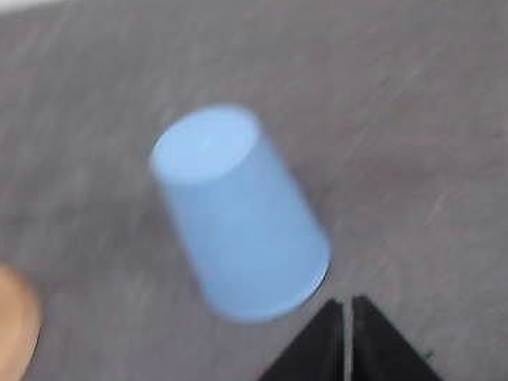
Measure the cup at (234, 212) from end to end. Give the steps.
True size ≈ 12.6 cm
Edge pixels: (180, 118), (289, 309)
Size in the image = √((289 - 180)² + (309 - 118)²) = 220 px
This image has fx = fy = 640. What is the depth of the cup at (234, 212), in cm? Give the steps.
Distance from the camera = focal length · true size / size in the image = 640 · 12.6 / 220 = 36.7 cm
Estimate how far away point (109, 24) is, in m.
0.67
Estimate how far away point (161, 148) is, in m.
0.34
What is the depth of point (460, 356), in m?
0.34
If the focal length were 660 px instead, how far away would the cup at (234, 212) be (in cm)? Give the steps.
Distance from the camera = focal length · true size / size in the image = 660 · 12.6 / 220 = 37.8 cm
